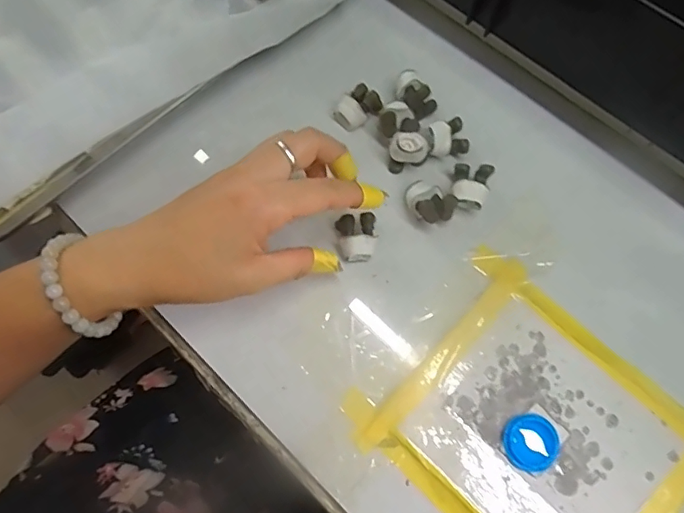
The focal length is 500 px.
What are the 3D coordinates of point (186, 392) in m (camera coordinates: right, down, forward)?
(-0.139, 0.121, 0.448)

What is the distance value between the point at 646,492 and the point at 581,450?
0.037 metres

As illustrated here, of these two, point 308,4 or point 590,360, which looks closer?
point 590,360

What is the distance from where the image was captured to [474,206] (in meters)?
0.309

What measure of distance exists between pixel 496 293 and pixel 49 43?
1.086 feet

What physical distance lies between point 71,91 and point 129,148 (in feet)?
0.155

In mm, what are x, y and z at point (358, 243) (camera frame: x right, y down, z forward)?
(10, -8, 298)

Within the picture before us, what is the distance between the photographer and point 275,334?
11.72 inches

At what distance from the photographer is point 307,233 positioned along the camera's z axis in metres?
0.309

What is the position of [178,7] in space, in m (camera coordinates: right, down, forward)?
(-0.112, -0.170, 0.343)

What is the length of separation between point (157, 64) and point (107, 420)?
1.018 ft

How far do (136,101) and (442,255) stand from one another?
0.699 ft

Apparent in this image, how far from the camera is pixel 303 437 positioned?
0.283 metres

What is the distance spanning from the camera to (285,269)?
0.885ft

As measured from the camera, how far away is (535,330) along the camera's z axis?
0.296 metres

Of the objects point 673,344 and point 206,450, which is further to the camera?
point 206,450

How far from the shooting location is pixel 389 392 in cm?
29.0

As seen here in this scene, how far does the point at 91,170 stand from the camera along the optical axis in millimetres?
320

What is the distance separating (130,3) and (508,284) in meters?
0.310

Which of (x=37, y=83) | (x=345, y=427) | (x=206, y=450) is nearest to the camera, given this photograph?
(x=345, y=427)

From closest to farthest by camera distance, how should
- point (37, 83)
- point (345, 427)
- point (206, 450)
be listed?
point (345, 427) → point (37, 83) → point (206, 450)

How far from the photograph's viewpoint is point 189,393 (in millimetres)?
447
